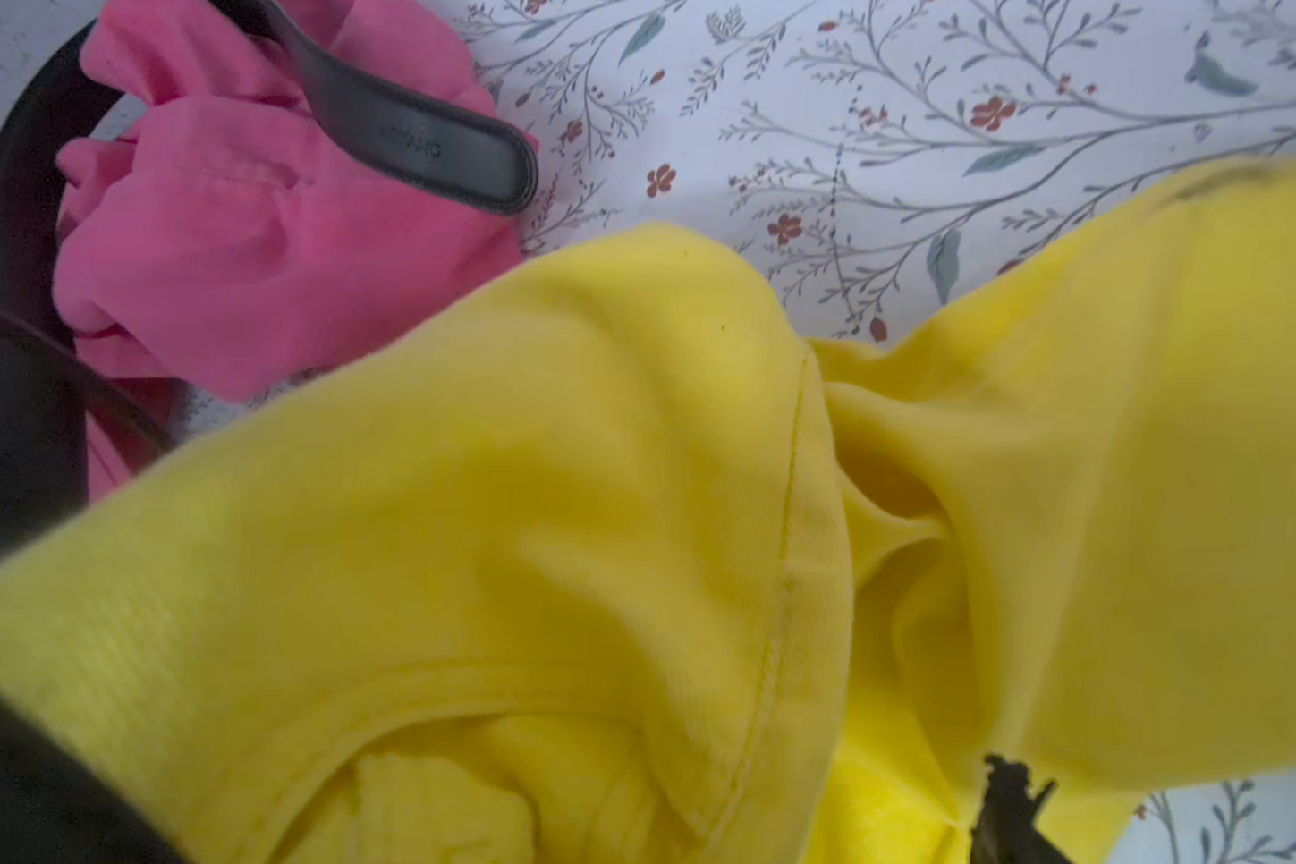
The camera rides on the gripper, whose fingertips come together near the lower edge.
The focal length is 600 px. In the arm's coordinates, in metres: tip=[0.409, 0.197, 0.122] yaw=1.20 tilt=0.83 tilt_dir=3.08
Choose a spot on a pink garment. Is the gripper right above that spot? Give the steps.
Pink garment: at (251, 258)
Where the gripper would land: (816, 774)
Gap right in the picture ~ -0.234 m
Gap up in the picture ~ 0.197 m
Picture right, in the arm's axes = (cos(yaw), sin(yaw)) = (cos(1.20), sin(1.20)) = (0.362, 0.932)
Picture up, in the arm's axes = (-sin(yaw), cos(yaw)) = (-0.932, 0.362)
Move = gap right * picture right + gap up * picture up = -0.234 * (0.362, 0.932) + 0.197 * (-0.932, 0.362) = (-0.268, -0.147) m
New position = tip + move = (0.409, 0.197) + (-0.268, -0.147) = (0.141, 0.050) m
Length of the move = sqrt((-0.268)**2 + (-0.147)**2) = 0.306 m
Lined up (within 0.02 m)? 0.306 >= 0.02, so no
